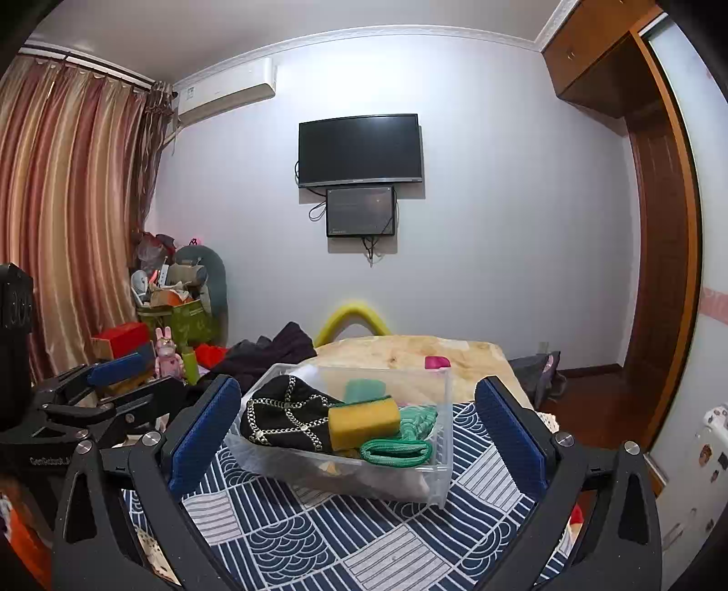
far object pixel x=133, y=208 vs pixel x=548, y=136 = pixel x=133, y=208
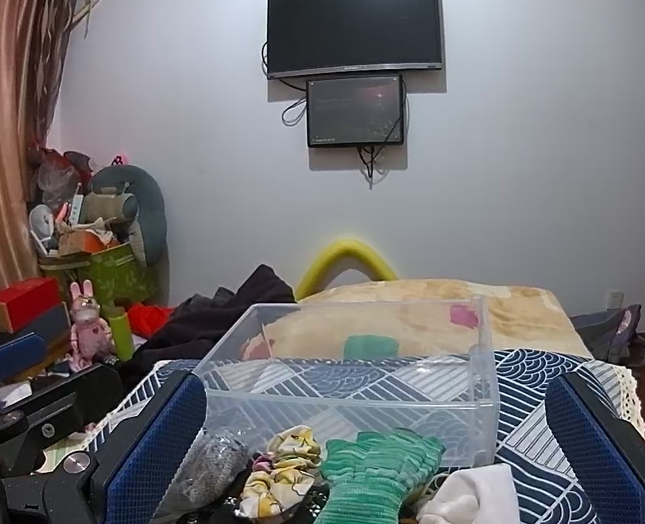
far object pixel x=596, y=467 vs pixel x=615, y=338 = pixel x=615, y=338
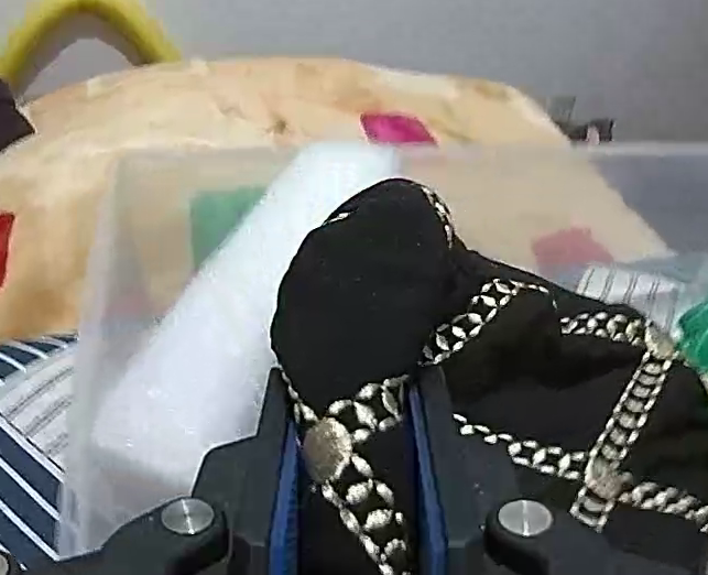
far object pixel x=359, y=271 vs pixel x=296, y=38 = pixel x=296, y=38
